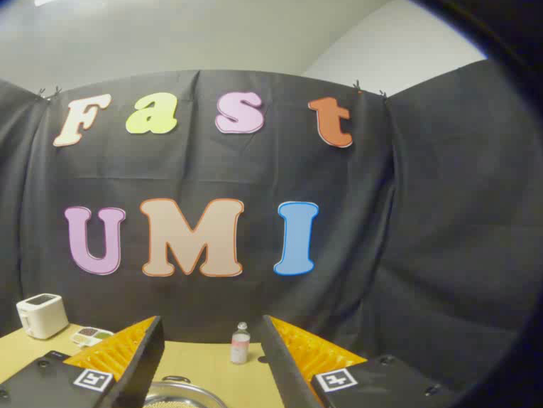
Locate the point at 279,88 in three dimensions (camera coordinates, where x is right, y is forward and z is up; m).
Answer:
(0.069, 0.946, 0.607)

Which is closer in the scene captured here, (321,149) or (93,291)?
(93,291)

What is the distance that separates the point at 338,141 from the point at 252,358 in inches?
41.70

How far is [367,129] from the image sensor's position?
1022mm

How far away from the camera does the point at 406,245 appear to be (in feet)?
2.786

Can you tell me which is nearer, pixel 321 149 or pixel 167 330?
pixel 167 330

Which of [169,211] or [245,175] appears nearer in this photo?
[169,211]

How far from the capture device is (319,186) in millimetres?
916

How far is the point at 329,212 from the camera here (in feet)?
3.004

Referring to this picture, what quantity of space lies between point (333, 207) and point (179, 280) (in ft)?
2.240

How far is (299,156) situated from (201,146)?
15.30 inches

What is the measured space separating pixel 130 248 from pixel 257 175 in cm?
56.7

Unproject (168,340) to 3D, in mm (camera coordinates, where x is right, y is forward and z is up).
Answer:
(-377, 682, -612)

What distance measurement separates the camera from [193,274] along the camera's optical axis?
0.743m

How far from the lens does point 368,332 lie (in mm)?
841

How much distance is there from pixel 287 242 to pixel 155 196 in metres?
0.530

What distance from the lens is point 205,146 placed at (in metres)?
0.820

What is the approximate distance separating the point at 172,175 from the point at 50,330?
0.851 m

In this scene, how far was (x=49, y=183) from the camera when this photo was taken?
1.910ft

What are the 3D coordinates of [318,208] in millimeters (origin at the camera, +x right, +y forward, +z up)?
(189, 903, -18)

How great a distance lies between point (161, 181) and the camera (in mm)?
758
